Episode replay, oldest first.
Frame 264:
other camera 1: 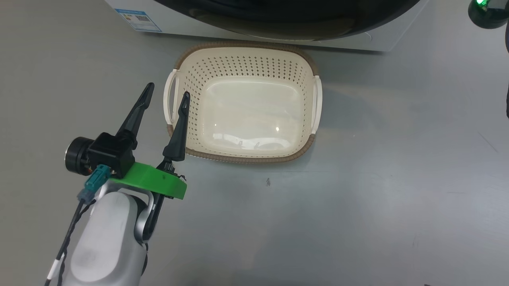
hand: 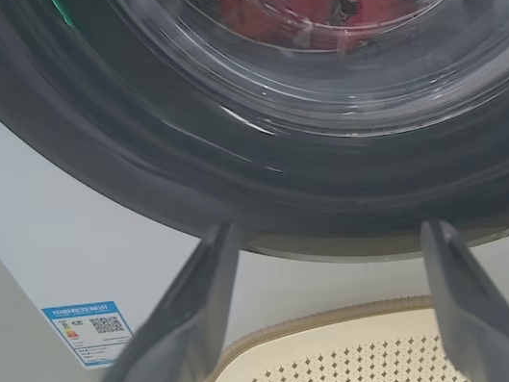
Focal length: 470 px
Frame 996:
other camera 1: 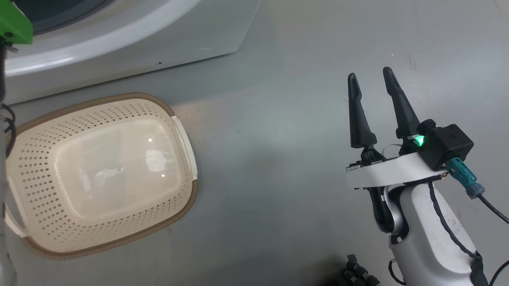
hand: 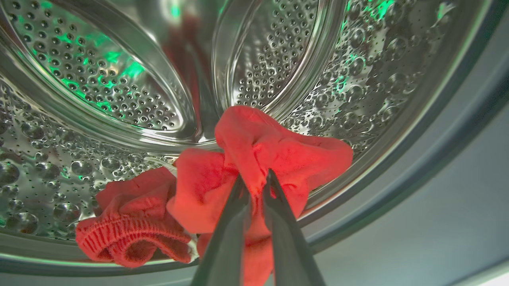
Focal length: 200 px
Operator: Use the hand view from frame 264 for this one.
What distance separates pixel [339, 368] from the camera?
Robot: 40.2 cm.
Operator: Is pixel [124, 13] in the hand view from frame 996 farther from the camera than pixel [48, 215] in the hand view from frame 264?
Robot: No.
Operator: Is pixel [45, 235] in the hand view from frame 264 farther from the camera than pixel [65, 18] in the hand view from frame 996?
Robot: Yes.
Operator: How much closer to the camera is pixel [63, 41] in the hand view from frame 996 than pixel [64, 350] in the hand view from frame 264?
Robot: 29.6 cm.
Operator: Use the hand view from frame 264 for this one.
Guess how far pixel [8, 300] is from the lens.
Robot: 59.0 cm.
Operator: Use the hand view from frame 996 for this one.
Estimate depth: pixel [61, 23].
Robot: 22.4 cm.
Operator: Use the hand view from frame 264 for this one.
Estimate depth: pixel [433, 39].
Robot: 30.2 cm.
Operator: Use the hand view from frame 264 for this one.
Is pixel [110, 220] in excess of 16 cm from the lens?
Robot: Yes.
